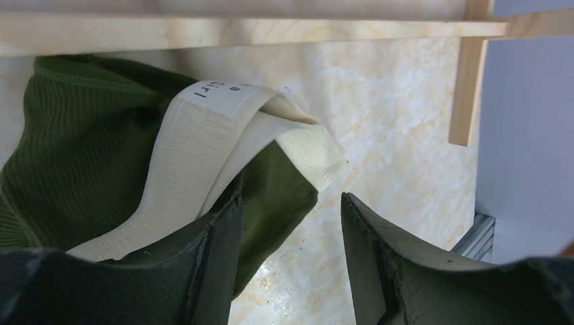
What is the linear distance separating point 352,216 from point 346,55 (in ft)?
0.542

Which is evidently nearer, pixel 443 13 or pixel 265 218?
pixel 265 218

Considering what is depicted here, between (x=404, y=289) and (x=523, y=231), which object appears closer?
(x=404, y=289)

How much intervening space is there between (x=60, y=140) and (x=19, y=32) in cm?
5.2

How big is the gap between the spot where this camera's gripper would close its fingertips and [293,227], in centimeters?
10.2

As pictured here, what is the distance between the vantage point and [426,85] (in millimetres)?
321

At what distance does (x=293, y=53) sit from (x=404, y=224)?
0.863 ft

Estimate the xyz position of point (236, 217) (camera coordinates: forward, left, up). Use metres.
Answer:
(0.130, 0.024, -0.024)

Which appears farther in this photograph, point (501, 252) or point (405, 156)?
point (501, 252)

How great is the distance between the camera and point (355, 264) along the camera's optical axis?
11.6cm

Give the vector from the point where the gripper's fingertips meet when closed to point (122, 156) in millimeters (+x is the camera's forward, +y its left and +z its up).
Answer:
(1, 87, 22)

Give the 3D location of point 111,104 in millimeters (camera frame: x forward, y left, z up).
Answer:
(138, 86, 28)

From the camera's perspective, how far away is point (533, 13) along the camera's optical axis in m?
0.286

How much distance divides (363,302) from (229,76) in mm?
149

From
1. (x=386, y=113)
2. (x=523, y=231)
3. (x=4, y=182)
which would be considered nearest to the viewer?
(x=4, y=182)

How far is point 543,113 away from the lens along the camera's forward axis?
423mm

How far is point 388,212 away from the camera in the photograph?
1.110 ft

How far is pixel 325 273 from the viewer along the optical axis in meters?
0.299

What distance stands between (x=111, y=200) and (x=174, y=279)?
112 mm

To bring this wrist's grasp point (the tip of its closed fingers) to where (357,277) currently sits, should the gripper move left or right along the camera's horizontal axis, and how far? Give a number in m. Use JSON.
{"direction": "right", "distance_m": 0.025}

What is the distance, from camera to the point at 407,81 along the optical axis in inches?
11.75

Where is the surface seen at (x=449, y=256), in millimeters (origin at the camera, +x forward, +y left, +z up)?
(73, -40, -24)

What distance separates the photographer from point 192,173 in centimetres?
14.5

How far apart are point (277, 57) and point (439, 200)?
12.87 inches

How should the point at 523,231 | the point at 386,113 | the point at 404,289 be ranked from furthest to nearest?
the point at 523,231 > the point at 386,113 > the point at 404,289

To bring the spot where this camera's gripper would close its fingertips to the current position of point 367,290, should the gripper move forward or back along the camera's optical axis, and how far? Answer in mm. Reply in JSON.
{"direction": "back", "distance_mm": 51}

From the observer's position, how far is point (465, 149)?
419 mm
